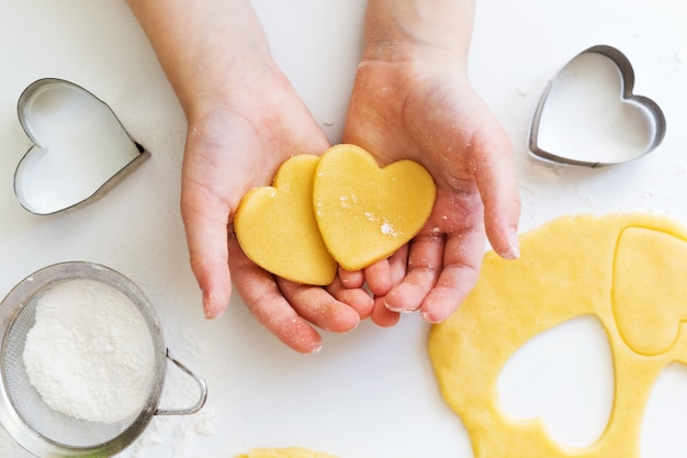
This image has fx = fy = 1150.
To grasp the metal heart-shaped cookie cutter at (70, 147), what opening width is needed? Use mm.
67mm
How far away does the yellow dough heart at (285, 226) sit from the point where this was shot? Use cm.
About 56.7cm.
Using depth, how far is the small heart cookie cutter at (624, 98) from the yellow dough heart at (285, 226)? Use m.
About 0.198m apart.
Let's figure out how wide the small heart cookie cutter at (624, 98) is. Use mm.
That'd be about 65mm.
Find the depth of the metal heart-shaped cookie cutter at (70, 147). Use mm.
Close to 603mm.
